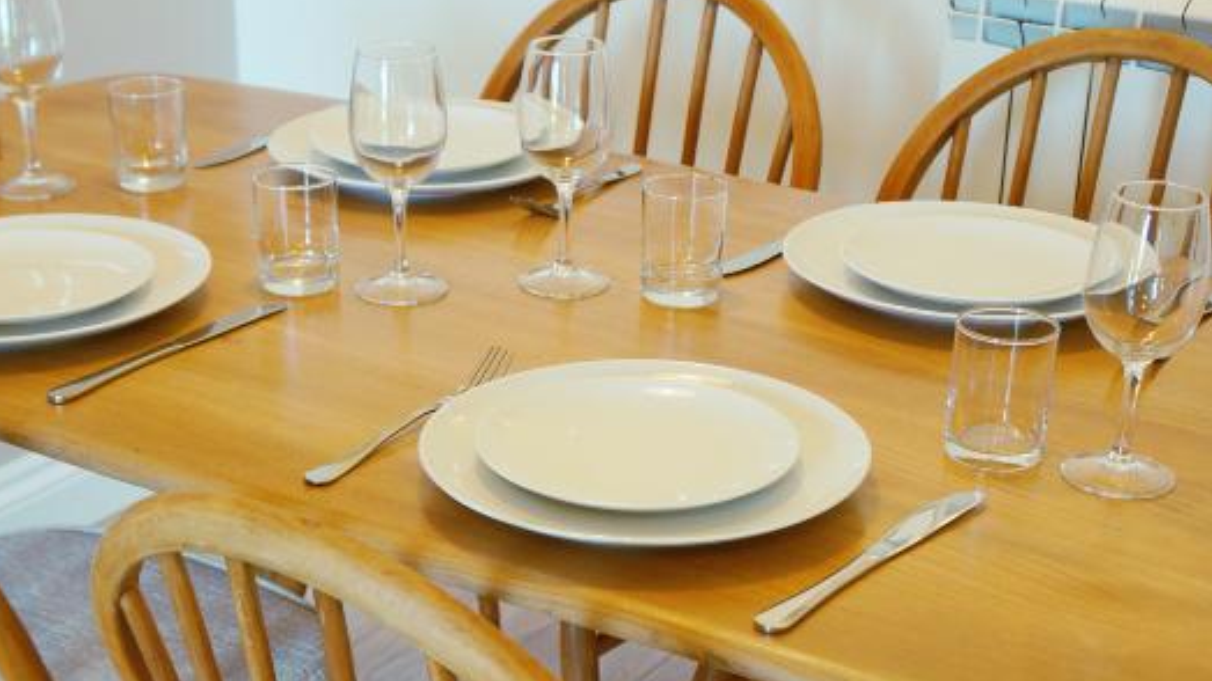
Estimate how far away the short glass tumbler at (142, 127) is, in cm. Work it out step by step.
Opposite edges: (144, 74), (154, 194)
Physical span across the view ≈ 11.8 cm
Span in pixels = √((154 − 144)² + (194 − 74)²) = 120 px
Focal length ≈ 1970 px
Distance from the camera = focal length × physical span / span in pixels = 1970 × 11.8 / 120 = 193.7 cm
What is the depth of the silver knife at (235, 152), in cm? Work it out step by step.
Opposite edges: (193, 168), (268, 141)
Physical span across the view ≈ 8.1 cm
Span in pixels = √((268 − 193)² + (168 − 141)²) = 80 px
Distance from the camera = focal length × physical span / span in pixels = 1970 × 8.1 / 80 = 199.5 cm
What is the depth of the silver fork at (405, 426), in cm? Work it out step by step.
Opposite edges: (308, 487), (507, 353)
Physical span across the view ≈ 17.2 cm
Span in pixels = √((507 − 308)² + (487 − 353)²) = 240 px
Distance from the camera = focal length × physical span / span in pixels = 1970 × 17.2 / 240 = 141.2 cm
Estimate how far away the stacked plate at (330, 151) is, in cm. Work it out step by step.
Opposite edges: (267, 154), (522, 148)
Physical span across the view ≈ 25.0 cm
Span in pixels = √((522 − 267)² + (154 − 148)²) = 255 px
Distance from the camera = focal length × physical span / span in pixels = 1970 × 25.0 / 255 = 193.1 cm
